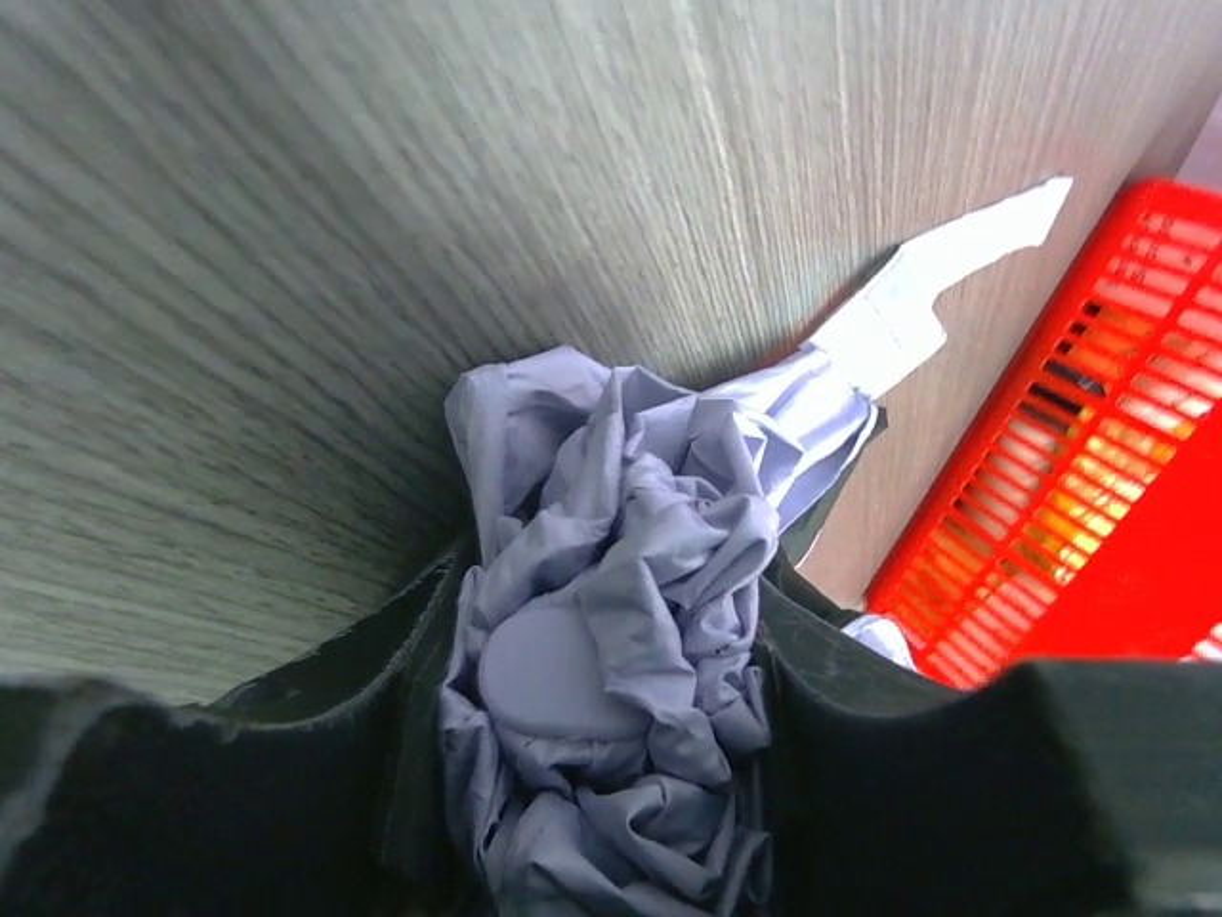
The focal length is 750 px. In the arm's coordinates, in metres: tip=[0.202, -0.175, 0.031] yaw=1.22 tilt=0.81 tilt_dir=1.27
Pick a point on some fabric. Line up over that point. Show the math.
Fabric: pixel (634, 497)
Where the gripper would land: (528, 500)
Offset right in the picture: about -0.007 m (as if seen from straight overhead; perspective puts the point's pixel right of the landing spot)
Offset up in the picture: about 0.038 m
Picture right, in the arm's axes = (cos(yaw), sin(yaw)) = (cos(1.22), sin(1.22)) = (0.344, 0.939)
Picture up, in the arm's axes = (-sin(yaw), cos(yaw)) = (-0.939, 0.344)
Move = offset right * picture right + offset up * picture up = -0.007 * (0.344, 0.939) + 0.038 * (-0.939, 0.344) = (-0.038, 0.006) m
New position = tip + move = (0.202, -0.175) + (-0.038, 0.006) = (0.164, -0.169) m
Distance to move = sqrt((-0.038)^2 + 0.006^2) = 0.038 m
Lined up before moving (within 0.02 m)? 0.038 >= 0.02, so no
